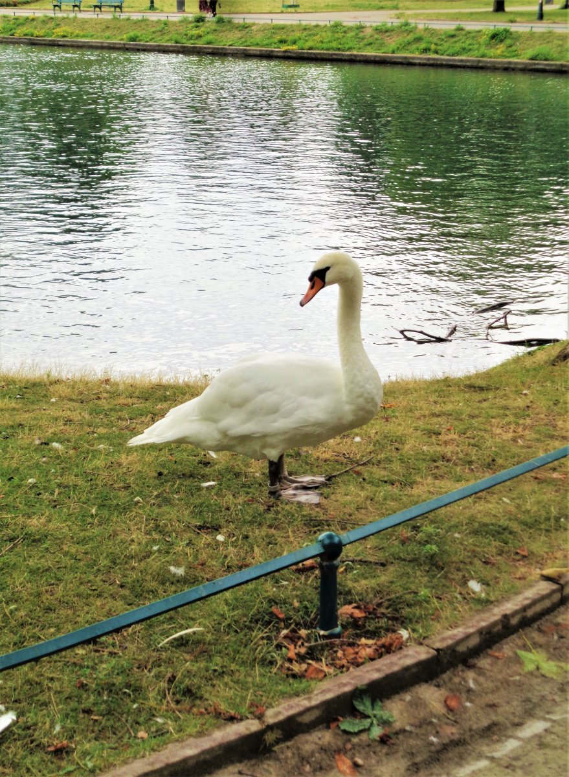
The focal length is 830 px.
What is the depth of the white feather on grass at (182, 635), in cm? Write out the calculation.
Edges: (157, 645), (202, 627)
Actual size ≈ 25.3 cm
Apparent size = √((202 - 157)² + (645 - 627)²) = 48 px
Depth = focal length · actual size / apparent size = 830 · 25.3 / 48 = 437.5 cm
